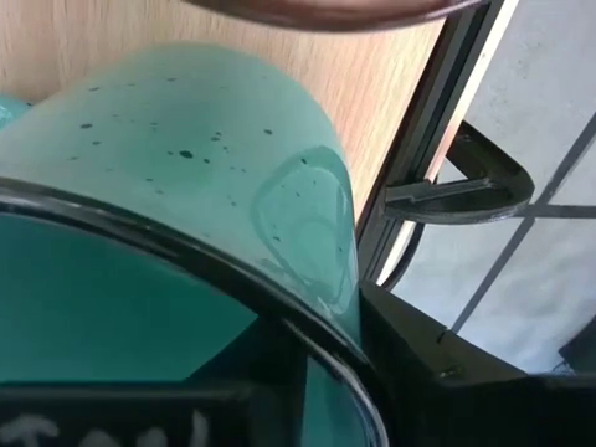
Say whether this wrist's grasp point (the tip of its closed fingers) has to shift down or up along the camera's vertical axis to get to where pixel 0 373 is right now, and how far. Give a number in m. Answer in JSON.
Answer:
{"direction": "down", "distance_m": 0.035}

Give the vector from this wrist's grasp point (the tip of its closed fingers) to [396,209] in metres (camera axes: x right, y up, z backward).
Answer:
(0.047, 0.027, -0.119)

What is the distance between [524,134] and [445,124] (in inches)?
52.91

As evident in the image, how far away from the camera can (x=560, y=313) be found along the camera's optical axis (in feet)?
7.471

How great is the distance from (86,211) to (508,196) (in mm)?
235

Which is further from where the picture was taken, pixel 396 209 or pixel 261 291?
pixel 396 209

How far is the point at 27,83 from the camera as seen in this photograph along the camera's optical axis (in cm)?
12.3

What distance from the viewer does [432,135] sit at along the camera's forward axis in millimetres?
223

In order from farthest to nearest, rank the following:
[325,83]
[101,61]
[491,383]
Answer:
1. [325,83]
2. [101,61]
3. [491,383]

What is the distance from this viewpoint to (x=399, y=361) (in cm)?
7.8

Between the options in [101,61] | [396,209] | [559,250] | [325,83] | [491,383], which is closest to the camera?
[491,383]

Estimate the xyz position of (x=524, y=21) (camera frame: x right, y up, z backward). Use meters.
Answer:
(0.615, 0.548, -1.099)

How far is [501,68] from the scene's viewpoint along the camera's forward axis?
46.15 inches

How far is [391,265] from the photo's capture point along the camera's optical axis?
27.7 cm

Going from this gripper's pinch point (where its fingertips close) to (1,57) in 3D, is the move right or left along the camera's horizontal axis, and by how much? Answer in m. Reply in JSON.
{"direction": "left", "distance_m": 0.095}

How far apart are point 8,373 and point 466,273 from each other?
1.859 metres

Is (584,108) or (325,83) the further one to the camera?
(584,108)

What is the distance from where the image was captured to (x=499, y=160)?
0.268 m

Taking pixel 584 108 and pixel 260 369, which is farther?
pixel 584 108

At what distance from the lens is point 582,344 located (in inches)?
99.81

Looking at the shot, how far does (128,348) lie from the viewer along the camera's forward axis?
0.482ft

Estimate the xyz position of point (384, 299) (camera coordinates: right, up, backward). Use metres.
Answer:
(0.020, -0.017, -0.092)

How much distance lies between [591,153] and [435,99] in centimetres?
166.2

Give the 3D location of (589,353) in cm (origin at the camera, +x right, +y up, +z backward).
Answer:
(179.8, -80.2, -250.3)

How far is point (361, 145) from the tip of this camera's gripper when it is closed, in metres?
0.087

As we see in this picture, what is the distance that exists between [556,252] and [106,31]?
2.163 meters

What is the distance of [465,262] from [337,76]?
1.743m
